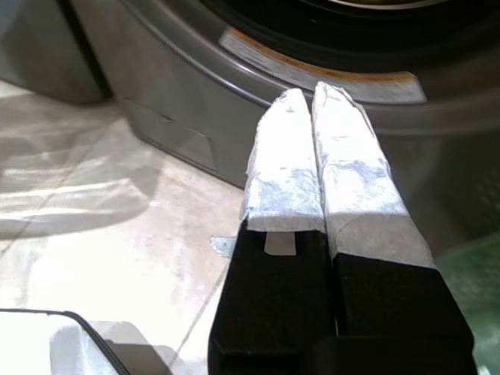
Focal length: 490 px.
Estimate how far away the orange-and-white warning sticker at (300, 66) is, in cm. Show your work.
Physical size ≈ 24.2 cm
Edges: (222, 46), (427, 98)
Size in the image = √((427 - 222)² + (98 - 46)²) = 211 px
Depth = focal length · physical size / size in the image = 490 · 24.2 / 211 = 56.2 cm
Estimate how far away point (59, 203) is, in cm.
82.1
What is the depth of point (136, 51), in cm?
63.3
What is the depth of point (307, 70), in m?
0.559
